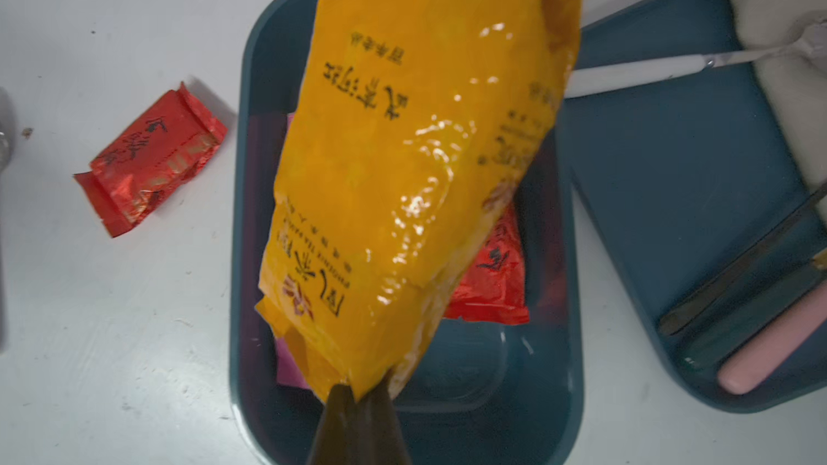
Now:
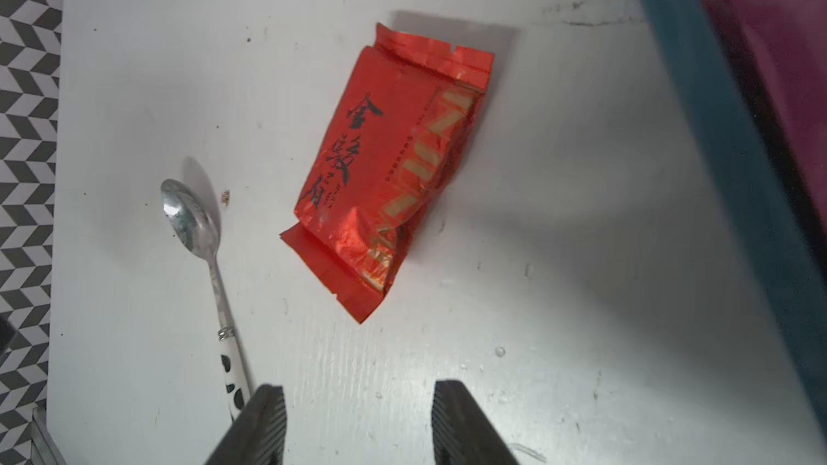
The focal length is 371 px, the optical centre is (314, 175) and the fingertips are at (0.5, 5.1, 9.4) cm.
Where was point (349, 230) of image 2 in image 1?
[124, 185]
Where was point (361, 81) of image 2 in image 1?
[161, 108]
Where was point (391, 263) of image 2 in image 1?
[143, 210]
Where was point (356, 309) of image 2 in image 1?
[112, 230]
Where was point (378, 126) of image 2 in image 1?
[161, 136]
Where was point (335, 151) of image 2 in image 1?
[131, 138]
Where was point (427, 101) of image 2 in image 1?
[190, 135]
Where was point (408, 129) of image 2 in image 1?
[176, 145]
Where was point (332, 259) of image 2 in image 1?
[106, 199]
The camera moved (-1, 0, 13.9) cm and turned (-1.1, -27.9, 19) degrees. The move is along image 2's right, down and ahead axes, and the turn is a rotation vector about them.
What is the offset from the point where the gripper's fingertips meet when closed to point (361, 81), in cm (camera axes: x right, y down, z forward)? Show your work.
Same point in image 1: (161, 108)
Lens distortion: small, but non-square pixels can throw off triangulation
Depth ≈ 14.0 cm
Right of the camera ≈ 1.8 cm
Down from the camera ≈ -3.3 cm
Offset = (right, down, depth) - fingertips = (1.8, -3.3, 14.0) - (0.5, 5.1, 9.4) = (1.3, -8.4, 4.6) cm
If I closed now, would that point be between the fingertips? no
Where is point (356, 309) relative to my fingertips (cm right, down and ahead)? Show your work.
Same point in image 1: (112, 230)
Lens distortion: small, but non-square pixels can throw off triangulation
Depth ≈ 13.5 cm
Right of the camera ≈ 1.5 cm
Down from the camera ≈ 4.6 cm
Offset = (right, down, depth) - fingertips = (1.5, 4.6, 13.5) - (0.5, 5.1, 9.4) = (1.0, -0.5, 4.1) cm
If I closed now, would that point be between the fingertips? no
